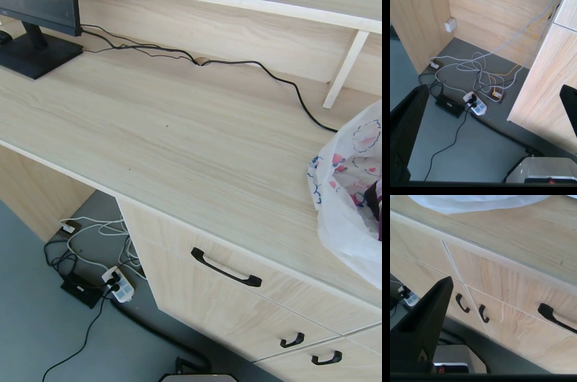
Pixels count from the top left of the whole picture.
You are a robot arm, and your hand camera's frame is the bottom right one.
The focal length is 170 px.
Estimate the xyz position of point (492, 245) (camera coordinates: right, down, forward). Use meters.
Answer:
(0.011, -0.053, 0.208)

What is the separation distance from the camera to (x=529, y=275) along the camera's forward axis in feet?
0.656

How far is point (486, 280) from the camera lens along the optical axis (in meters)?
0.281

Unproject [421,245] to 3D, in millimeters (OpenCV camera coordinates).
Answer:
(-100, -70, 293)

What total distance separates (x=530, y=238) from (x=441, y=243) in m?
0.124

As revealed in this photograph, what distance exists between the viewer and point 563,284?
179mm

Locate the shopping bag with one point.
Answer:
(476, 201)

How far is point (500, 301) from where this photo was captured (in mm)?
332

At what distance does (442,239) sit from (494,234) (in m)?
0.072

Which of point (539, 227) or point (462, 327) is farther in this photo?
point (462, 327)

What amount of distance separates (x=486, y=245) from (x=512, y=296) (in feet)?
0.354

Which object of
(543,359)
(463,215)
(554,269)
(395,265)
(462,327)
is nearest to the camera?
(554,269)

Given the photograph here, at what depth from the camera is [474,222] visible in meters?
0.226

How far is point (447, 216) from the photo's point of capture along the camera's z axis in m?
0.236

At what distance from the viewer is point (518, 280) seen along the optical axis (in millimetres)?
223

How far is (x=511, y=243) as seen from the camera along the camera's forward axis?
0.207 m

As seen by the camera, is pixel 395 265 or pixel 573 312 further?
pixel 395 265

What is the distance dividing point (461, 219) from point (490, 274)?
8.4cm
